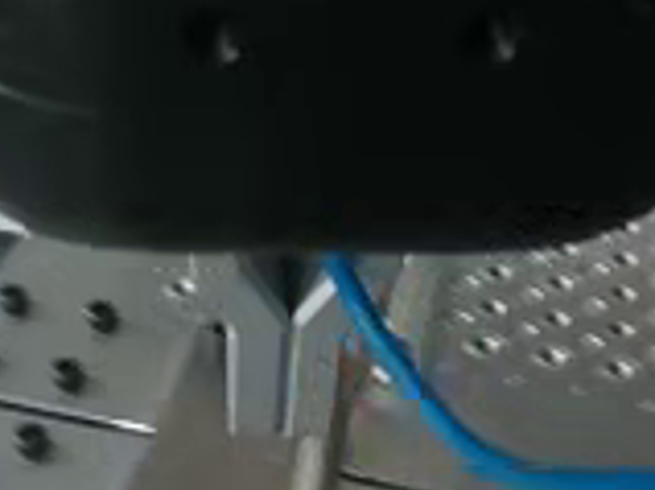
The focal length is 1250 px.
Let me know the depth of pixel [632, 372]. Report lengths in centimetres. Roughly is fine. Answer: 40 cm.
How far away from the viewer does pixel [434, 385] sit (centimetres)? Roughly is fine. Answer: 38 cm.
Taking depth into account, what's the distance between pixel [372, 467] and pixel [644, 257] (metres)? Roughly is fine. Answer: 0.15 m.
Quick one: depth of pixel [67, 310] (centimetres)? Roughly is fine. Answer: 40 cm.
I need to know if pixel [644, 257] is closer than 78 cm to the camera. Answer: Yep.
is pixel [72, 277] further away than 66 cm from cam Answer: Nope.
